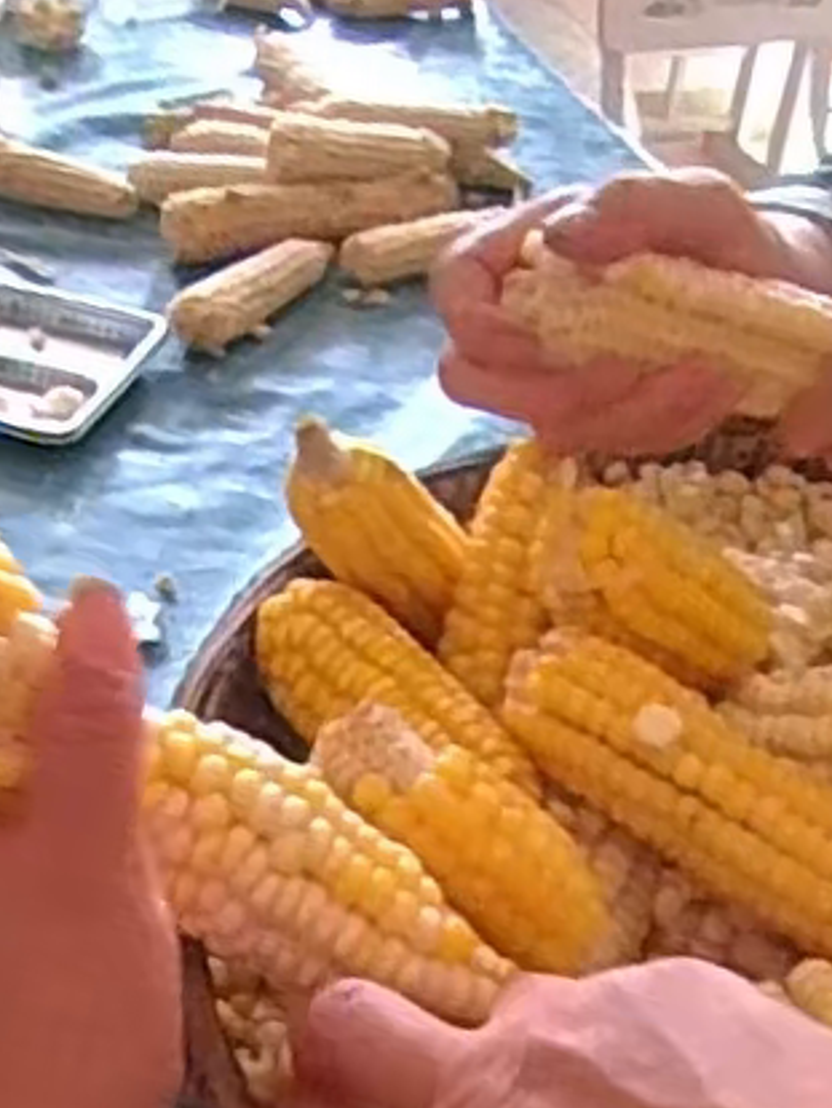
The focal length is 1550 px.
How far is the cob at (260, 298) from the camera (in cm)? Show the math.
Endpoints: (173, 333), (334, 250)
Physical size ≈ 8.4 cm
Size in pixels = sqrt((334 - 173)^2 + (333 - 250)^2) = 181 px
Depth = focal length * physical size / size in pixels = 1550 * 8.4 / 181 = 71.9 cm
